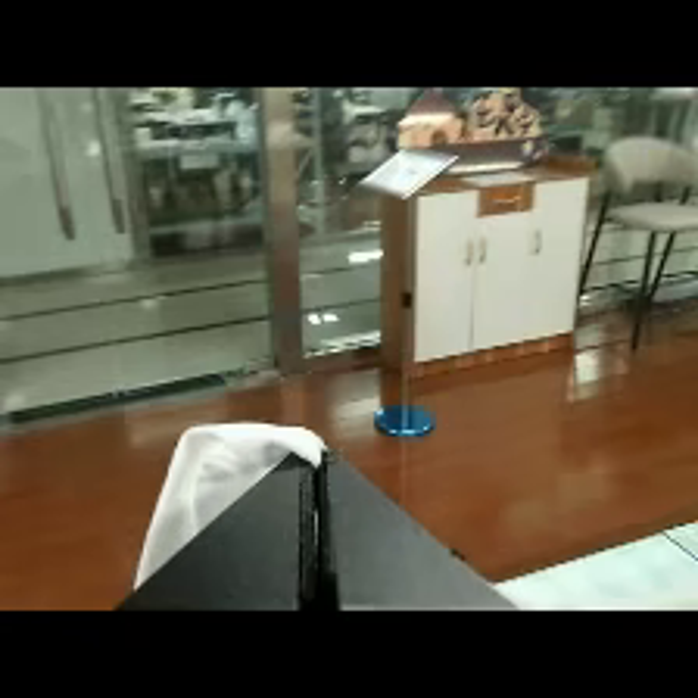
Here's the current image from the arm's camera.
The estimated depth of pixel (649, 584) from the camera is 1.097m.
